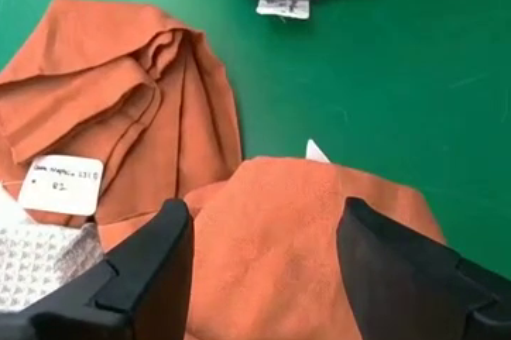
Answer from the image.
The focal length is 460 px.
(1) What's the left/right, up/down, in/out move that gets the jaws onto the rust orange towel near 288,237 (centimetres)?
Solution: Right 1.7 centimetres; down 4.5 centimetres; forward 6.7 centimetres.
